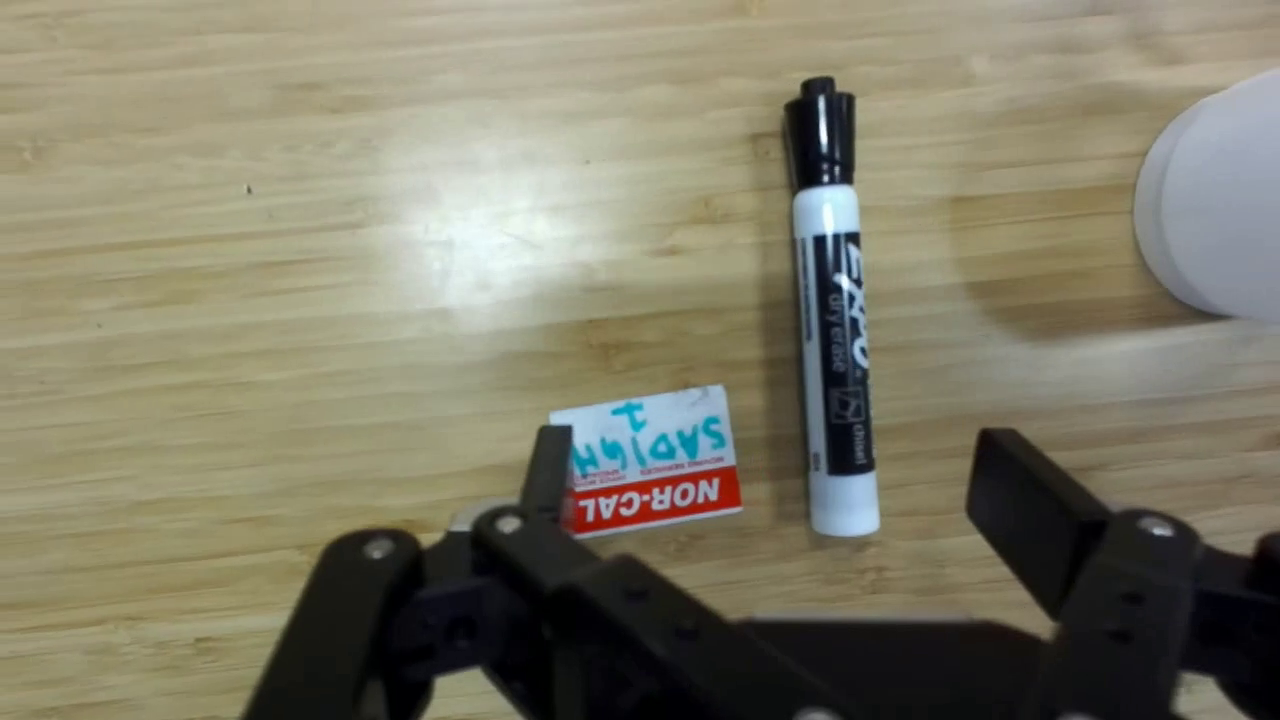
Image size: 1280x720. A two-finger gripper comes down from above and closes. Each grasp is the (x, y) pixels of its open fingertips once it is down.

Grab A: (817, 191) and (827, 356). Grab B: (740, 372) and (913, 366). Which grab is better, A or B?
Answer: B

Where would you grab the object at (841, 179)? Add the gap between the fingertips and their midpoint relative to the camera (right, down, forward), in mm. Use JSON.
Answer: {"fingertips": [[753, 319], [893, 306]], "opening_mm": 39, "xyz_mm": [50, -14, 200]}

